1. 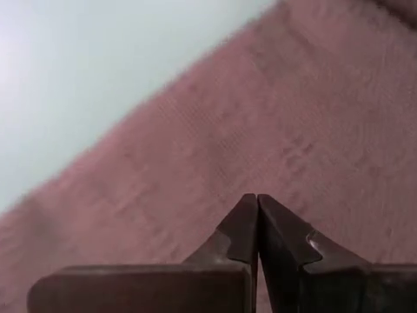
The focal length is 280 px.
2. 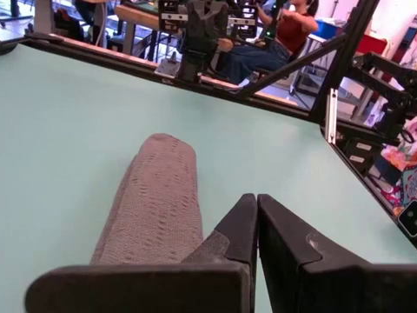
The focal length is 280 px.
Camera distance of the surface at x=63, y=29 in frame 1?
approximately 0.202 meters
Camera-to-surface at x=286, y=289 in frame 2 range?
approximately 0.068 meters
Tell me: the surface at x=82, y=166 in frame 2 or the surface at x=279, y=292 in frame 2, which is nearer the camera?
the surface at x=279, y=292 in frame 2
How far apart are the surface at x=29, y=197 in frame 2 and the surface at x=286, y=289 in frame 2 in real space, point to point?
approximately 0.323 meters
